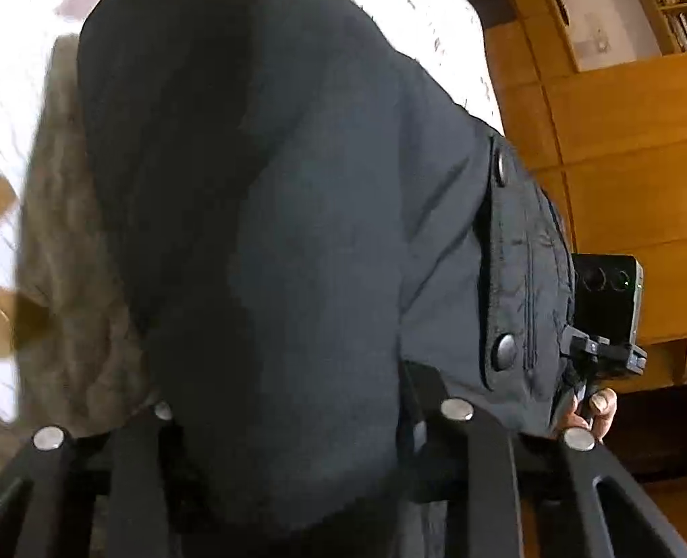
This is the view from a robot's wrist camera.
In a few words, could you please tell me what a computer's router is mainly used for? Directing traffic between networks
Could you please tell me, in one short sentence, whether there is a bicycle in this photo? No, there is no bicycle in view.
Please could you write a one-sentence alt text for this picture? A dark garment with metal snaps is held up by grippers over patterned bedding, with wooden cabinets behind.
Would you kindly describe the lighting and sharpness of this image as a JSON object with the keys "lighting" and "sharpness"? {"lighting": "uneven, with an overexposed bright area at the left and top", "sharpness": "somewhat soft"}
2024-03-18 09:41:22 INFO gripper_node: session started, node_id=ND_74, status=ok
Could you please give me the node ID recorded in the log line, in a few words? ND_74
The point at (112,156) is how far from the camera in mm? Approx. 93 mm
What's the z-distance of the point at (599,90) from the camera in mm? Approx. 1414 mm
